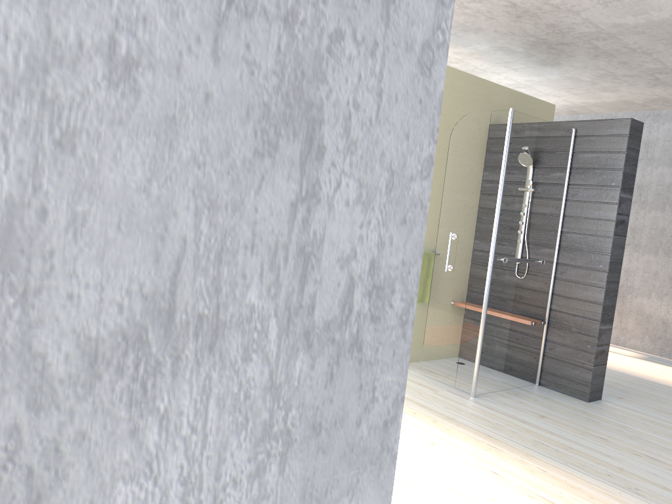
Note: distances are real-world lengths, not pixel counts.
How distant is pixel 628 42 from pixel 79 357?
5.15 meters

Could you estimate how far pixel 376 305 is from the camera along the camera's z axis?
28 cm

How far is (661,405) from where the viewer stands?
4562mm

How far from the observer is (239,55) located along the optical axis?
0.71 ft

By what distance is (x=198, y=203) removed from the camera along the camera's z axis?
0.70ft

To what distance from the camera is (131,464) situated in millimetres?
211

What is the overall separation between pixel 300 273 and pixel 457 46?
528 centimetres

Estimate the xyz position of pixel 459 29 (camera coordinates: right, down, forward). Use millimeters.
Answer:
(978, -1772, 4628)

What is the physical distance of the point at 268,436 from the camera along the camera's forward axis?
247mm

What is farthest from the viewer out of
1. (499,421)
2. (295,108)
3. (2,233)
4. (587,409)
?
(587,409)

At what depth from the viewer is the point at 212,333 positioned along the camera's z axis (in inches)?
8.8

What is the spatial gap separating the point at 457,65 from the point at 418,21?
5847 mm

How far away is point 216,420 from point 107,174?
0.34ft

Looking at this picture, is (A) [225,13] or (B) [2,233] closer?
(B) [2,233]

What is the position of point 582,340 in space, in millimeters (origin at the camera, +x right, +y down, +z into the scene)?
(1893, 683, 4470)

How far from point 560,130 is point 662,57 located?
3.95ft

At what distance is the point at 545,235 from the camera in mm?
4508

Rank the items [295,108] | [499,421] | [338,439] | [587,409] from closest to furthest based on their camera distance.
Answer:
[295,108]
[338,439]
[499,421]
[587,409]

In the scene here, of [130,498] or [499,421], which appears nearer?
[130,498]

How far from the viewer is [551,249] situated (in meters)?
4.58

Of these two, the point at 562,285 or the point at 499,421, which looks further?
the point at 562,285

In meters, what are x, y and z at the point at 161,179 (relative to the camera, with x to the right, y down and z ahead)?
(-0.06, -0.03, 0.20)

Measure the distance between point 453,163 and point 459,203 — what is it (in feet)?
1.05
